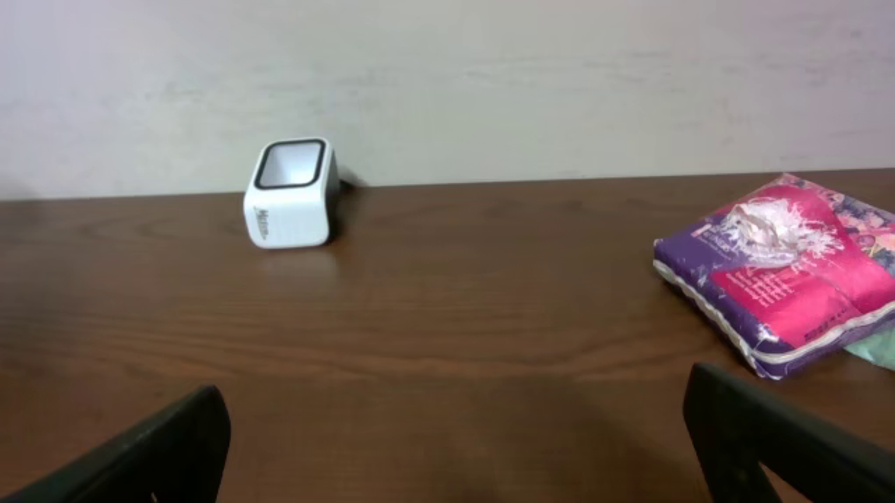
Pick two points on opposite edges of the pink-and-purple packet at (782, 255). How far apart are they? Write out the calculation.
Physical span ≈ 12.4 cm
Edges: (751, 195), (832, 351)
Span in pixels = sqrt((832 - 751)^2 + (351 - 195)^2) = 176 px
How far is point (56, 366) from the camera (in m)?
0.36
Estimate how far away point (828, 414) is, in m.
0.27
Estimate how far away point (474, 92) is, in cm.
55.3
